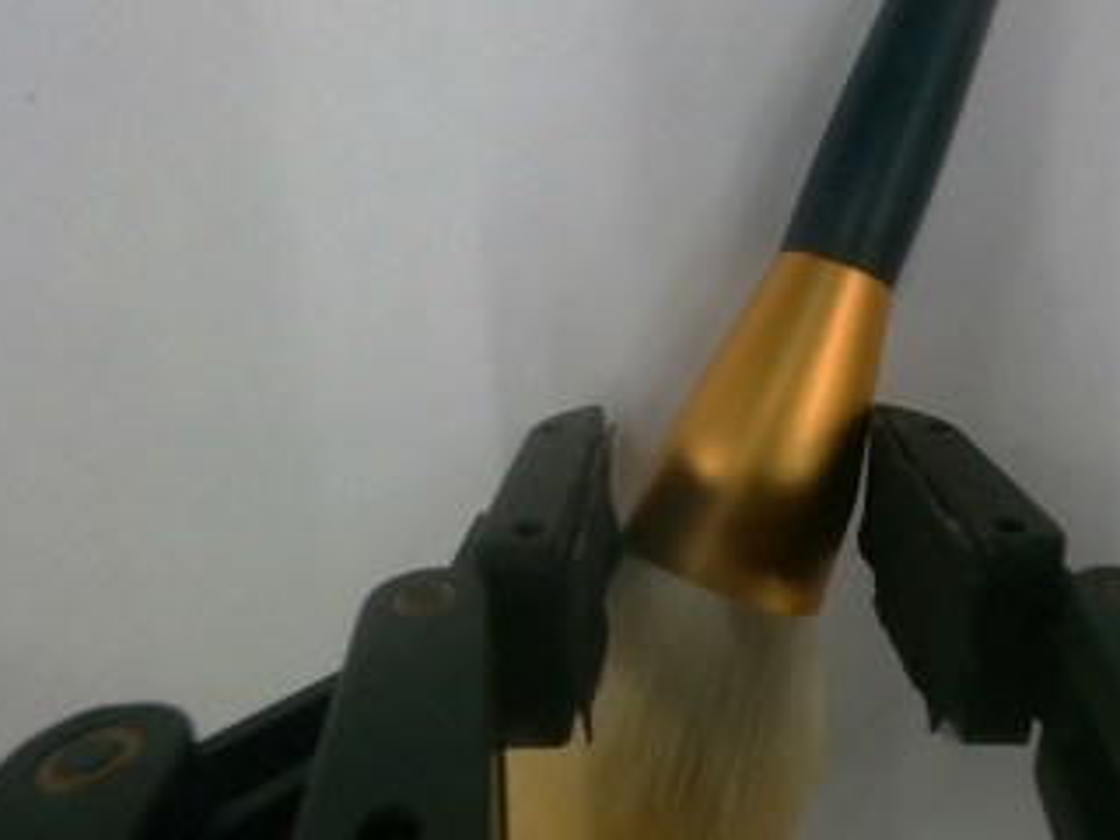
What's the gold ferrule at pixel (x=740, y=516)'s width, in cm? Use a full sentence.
In reality, the gold ferrule at pixel (x=740, y=516) is 2.1 centimeters wide.

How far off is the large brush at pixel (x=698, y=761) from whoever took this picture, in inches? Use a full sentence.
The distance from the camera to the large brush at pixel (x=698, y=761) is 3.2 inches.

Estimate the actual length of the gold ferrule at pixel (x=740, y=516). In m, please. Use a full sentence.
The length of the gold ferrule at pixel (x=740, y=516) is about 0.039 meters.

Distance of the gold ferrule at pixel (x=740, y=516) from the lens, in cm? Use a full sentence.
The camera sees the gold ferrule at pixel (x=740, y=516) at a depth of 8.3 centimeters.

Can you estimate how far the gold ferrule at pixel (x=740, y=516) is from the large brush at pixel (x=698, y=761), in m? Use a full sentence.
The distance from the large brush at pixel (x=698, y=761) to the gold ferrule at pixel (x=740, y=516) is 0.026 meters.

